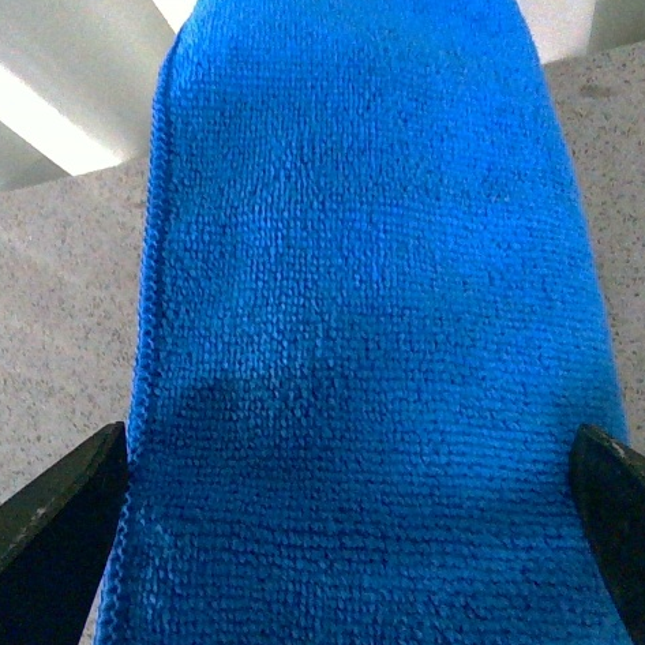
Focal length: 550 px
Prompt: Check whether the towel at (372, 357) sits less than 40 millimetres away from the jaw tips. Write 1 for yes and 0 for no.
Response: 1

